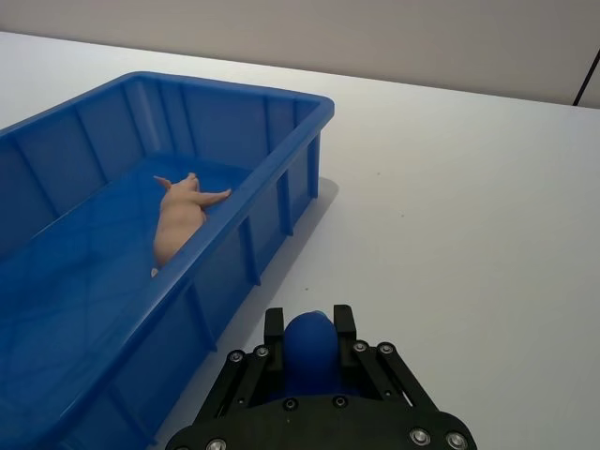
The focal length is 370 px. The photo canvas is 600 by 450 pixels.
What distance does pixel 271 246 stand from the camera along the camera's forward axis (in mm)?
230

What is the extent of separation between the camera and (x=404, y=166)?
32.2cm

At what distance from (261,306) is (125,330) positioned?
9.8cm

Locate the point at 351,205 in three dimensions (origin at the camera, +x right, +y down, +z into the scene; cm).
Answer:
(4.0, -1.5, 28.1)

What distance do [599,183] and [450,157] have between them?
117 mm

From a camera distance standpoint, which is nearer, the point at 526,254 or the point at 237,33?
the point at 526,254

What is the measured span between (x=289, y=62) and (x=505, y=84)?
277 millimetres

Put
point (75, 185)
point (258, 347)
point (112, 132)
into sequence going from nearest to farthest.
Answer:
point (258, 347) < point (75, 185) < point (112, 132)

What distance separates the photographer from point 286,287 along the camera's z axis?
220 mm

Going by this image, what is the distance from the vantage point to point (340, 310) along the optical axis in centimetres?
16.2

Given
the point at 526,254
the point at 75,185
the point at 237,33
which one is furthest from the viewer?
the point at 237,33

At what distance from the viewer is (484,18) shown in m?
0.398

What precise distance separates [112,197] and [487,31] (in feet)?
1.379

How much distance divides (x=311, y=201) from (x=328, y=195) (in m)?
0.015

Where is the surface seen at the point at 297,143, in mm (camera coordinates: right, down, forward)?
(0, -47, 214)

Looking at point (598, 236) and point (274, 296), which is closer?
point (274, 296)

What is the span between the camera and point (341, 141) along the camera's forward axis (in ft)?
1.171

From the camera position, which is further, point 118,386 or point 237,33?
point 237,33

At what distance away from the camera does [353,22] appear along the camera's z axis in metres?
0.451

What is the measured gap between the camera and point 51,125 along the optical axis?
0.800ft

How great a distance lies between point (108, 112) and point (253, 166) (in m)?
0.118

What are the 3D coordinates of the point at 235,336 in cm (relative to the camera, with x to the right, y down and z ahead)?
(-3.3, 5.8, 19.5)

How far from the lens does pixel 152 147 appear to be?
0.331 m
